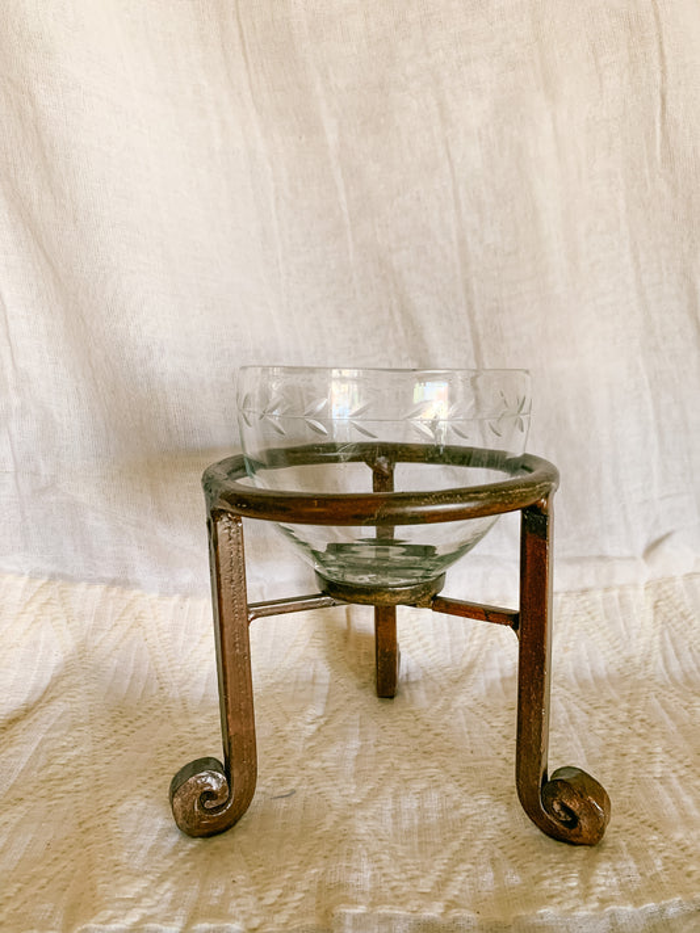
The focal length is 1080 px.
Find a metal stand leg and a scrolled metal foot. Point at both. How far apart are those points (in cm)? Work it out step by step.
Metal stand leg: pixel (566, 786), depth ≈ 44.4 cm
Scrolled metal foot: pixel (202, 798), depth ≈ 45.2 cm
Gap in the image plane ≈ 15.1 cm
Depth gap = 45.2 - 44.4 = 0.8 cm
Distance = √(gap in the image plane² + depth gap²) = √(15.1² + 0.8²) = 15.1 cm
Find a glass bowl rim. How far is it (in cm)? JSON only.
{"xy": [384, 369], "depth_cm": 51.4}
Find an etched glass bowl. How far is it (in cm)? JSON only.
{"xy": [392, 448], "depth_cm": 53.2}
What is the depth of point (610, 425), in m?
0.628
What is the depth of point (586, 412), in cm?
62.4
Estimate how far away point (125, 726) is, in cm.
54.5
